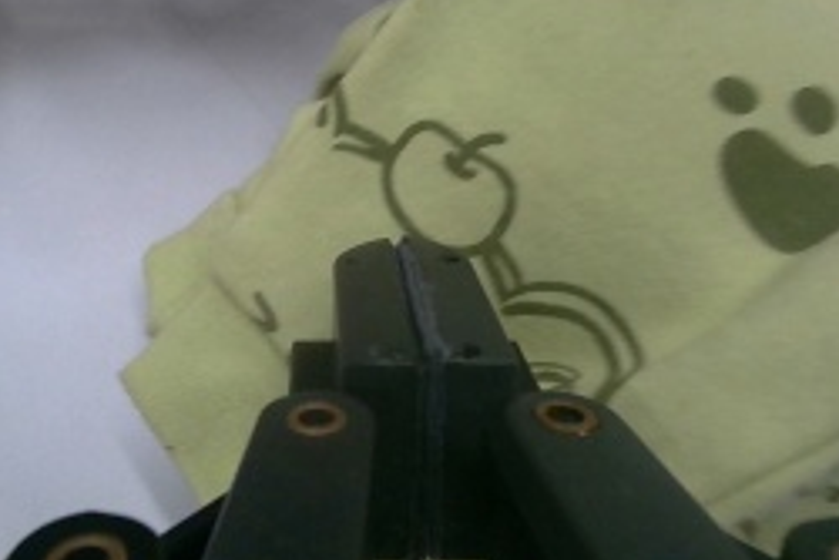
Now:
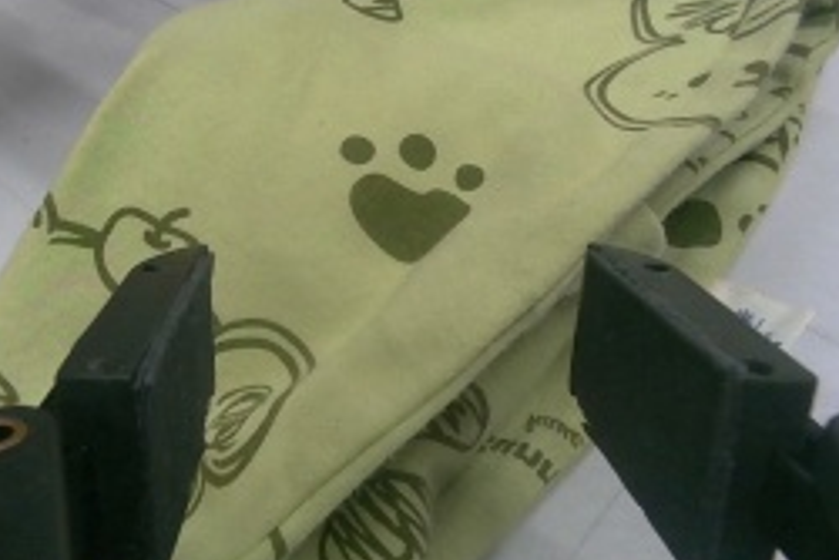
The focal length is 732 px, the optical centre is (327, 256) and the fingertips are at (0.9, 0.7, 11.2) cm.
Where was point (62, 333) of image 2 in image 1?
[332, 257]
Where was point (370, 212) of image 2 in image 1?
[744, 179]
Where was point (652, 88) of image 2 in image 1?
out of view
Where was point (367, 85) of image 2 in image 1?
[751, 13]
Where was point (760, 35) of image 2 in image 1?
out of view
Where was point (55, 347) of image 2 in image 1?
[325, 273]
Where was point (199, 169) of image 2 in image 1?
[525, 87]
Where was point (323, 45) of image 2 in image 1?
out of view
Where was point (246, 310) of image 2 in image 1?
[561, 271]
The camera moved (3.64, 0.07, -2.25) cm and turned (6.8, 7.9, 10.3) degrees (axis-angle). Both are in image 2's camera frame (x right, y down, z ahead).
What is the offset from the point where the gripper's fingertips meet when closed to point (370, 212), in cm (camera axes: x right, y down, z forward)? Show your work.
In image 1: (744, 179)
Lens distortion: small
Without the rotation = (744, 179) rotated by (-6.8, -7.9, -10.3) degrees = (605, 209)
Disparity in x = 605 - 370 = 235 px
Pixels from centre = 605 - 327 = 278 px
Depth = (focal length * move right - pixels from centre * move ahead) / disparity = (732 * 3.64 - 278 * (-2.25)) / 235 = (2664.48 - (-625.5)) / 235 = 3289.98 / 235 = 14.0 cm
Right of the camera = (x - centre x) * depth / focal length = (370 - 327) * 14.0 / 732 = 0.8 cm
Down from the camera = (y - centre y) * depth / focal length = (212 - 256) * 14.0 / 732 = -0.8 cm
Offset = (right, down, depth) - fingertips = (0.8, -0.8, 14.0) - (0.9, 0.7, 11.2) = (-0.1, -1.5, 2.8) cm
Between the fingers? no
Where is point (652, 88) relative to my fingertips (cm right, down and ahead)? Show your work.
In image 1: out of view, so can't triangulate
Depth ≈ 16.3 cm
Right of the camera = (x - centre x) * depth / focal length = (652 - 327) * 16.3 / 732 = 7.2 cm
Down from the camera = (y - centre y) * depth / focal length = (88 - 256) * 16.3 / 732 = -3.7 cm
Offset = (right, down, depth) - fingertips = (7.2, -3.7, 16.3) - (0.9, 0.7, 11.2) = (6.3, -4.4, 5.1) cm
Between the fingers? no
